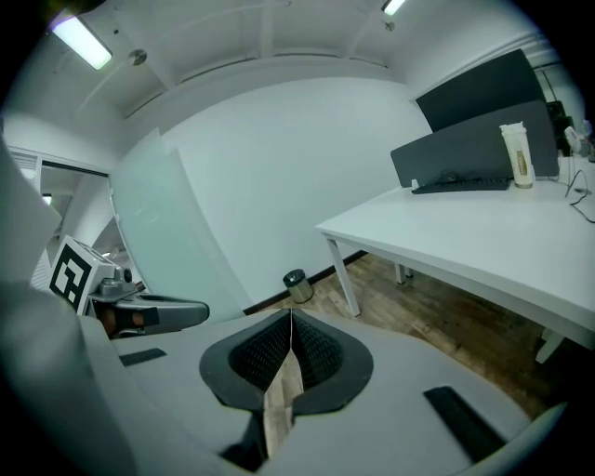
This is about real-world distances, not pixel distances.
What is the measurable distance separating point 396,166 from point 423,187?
0.246 metres

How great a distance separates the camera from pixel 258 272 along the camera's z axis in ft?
5.032

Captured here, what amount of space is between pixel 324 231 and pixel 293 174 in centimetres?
98.5

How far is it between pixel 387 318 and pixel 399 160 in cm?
103.3

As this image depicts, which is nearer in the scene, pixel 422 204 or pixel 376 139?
pixel 422 204

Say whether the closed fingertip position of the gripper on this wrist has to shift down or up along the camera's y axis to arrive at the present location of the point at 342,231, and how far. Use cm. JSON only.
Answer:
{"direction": "up", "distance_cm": 8.0}

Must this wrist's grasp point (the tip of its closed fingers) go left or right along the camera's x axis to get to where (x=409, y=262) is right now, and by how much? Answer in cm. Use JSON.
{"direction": "right", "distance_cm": 27.0}

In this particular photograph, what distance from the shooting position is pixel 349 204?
1583mm

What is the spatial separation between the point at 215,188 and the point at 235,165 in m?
0.321

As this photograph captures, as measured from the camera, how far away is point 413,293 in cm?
86.4

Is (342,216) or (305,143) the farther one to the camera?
(305,143)

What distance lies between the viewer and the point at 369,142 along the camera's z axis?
4.978 ft

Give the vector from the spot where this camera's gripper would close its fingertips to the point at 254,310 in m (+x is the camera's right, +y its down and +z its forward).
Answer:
(-0.495, 0.826, 1.471)

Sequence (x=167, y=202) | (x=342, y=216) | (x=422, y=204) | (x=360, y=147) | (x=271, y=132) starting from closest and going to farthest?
1. (x=422, y=204)
2. (x=342, y=216)
3. (x=167, y=202)
4. (x=271, y=132)
5. (x=360, y=147)

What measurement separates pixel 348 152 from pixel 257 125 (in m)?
1.097

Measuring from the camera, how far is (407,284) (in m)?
0.973

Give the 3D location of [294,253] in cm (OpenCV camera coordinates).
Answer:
(-1.5, 16.2, 156.5)

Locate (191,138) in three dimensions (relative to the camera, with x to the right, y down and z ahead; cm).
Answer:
(-120.3, -115.1, 120.2)

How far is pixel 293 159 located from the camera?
4.647 ft

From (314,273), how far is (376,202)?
3.644 feet

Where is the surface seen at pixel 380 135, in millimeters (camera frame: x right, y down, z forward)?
(1183, -1442, 1529)

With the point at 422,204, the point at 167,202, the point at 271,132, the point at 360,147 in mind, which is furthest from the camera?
the point at 360,147

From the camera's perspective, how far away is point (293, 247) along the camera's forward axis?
155.4 centimetres

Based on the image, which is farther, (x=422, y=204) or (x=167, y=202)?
(x=167, y=202)

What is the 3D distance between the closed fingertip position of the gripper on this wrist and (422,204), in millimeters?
601

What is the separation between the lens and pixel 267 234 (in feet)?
4.885

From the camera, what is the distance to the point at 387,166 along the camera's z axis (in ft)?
5.241
